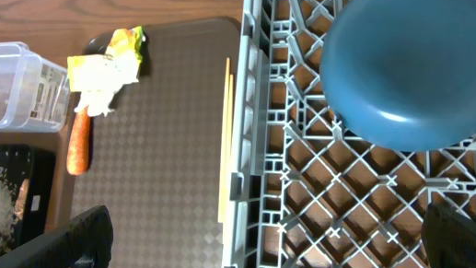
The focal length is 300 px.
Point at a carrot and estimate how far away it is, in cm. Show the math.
Position in the image: (77, 154)
Endpoints: (77, 174), (79, 112)
Apparent size = sqrt((79 - 77)^2 + (174 - 112)^2) = 62 px
Physical size: about 10.1 cm
Depth = focal length * physical size / apparent size = 300 * 10.1 / 62 = 48.9 cm
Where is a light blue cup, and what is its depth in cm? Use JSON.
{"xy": [419, 67], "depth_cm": 28.3}
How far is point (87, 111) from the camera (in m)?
0.492
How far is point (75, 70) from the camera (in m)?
0.477
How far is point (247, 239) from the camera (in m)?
0.357
